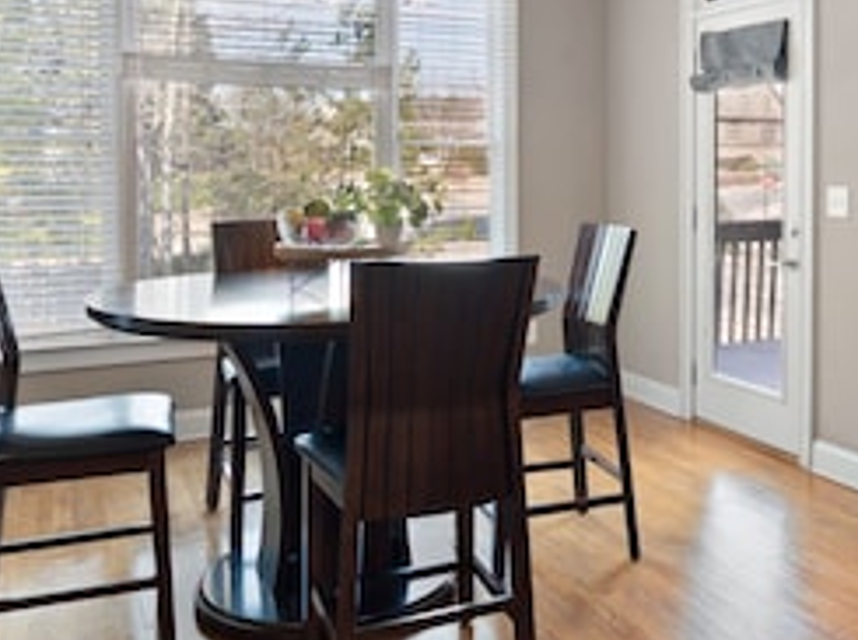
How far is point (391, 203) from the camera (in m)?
3.342
